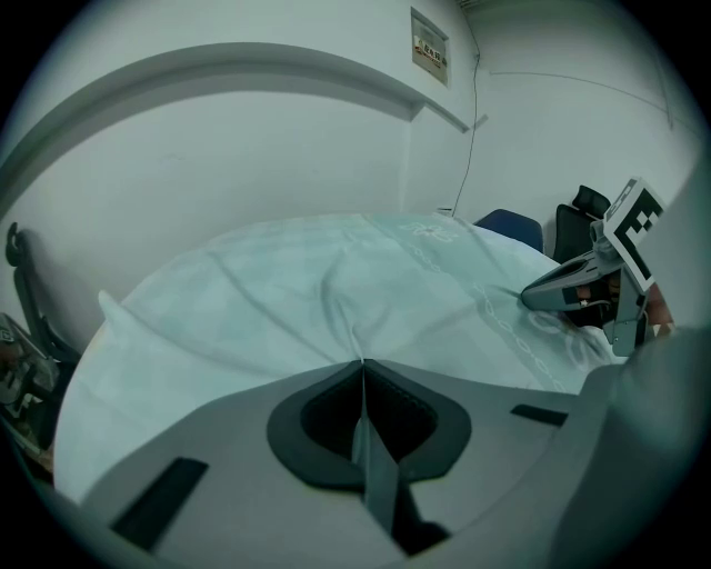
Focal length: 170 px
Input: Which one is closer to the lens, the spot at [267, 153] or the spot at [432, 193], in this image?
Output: The spot at [267, 153]
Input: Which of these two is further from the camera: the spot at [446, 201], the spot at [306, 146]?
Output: The spot at [446, 201]
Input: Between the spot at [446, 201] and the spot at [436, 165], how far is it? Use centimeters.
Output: 32.8 centimetres
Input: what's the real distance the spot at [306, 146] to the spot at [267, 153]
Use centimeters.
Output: 19.0 centimetres
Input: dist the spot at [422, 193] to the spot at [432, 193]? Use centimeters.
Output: 10.0 centimetres
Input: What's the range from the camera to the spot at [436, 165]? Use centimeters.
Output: 105.2 centimetres
